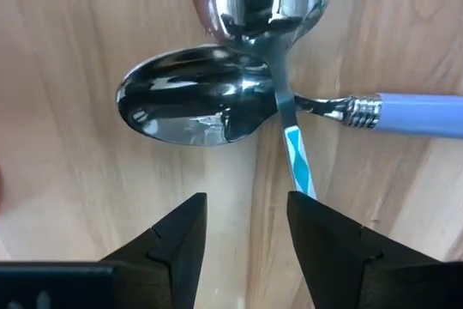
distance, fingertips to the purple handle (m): 0.073
